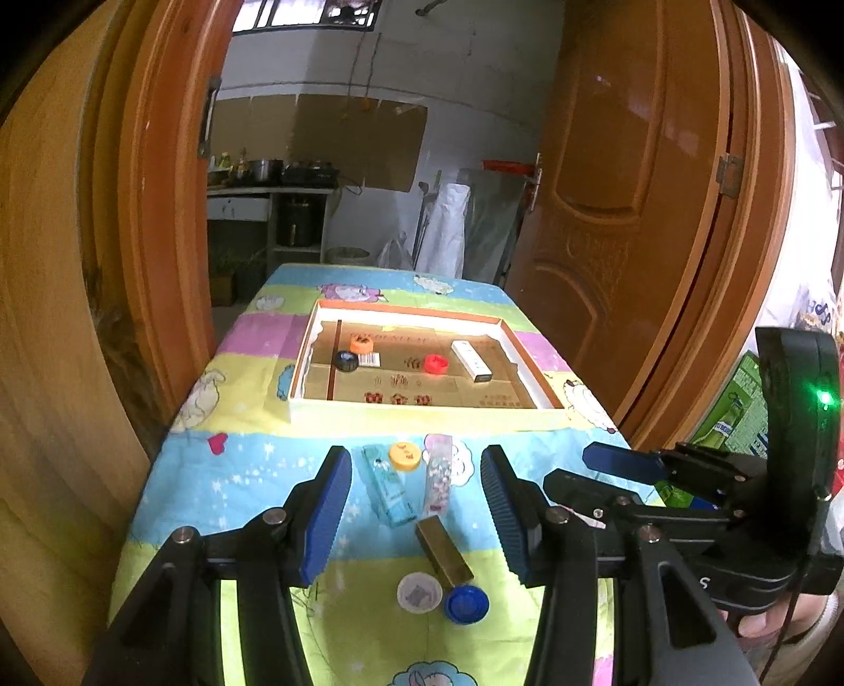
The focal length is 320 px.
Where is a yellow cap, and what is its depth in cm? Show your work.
Pixel: (404, 456)
Opposite edges: (388, 455), (421, 458)
Apparent size = sqrt((421 - 388)**2 + (458 - 455)**2) = 33 px
Actual size ~ 3.0 cm
Depth = focal length * actual size / apparent size = 320 * 3.0 / 33 = 29.1 cm
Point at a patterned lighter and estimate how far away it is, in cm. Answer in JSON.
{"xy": [439, 477], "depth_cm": 26.0}
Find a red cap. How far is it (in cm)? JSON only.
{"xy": [437, 363], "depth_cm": 41.0}
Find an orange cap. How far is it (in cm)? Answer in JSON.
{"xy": [362, 345], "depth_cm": 40.5}
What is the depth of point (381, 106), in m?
1.64
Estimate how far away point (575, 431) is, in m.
0.36
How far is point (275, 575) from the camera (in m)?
0.06
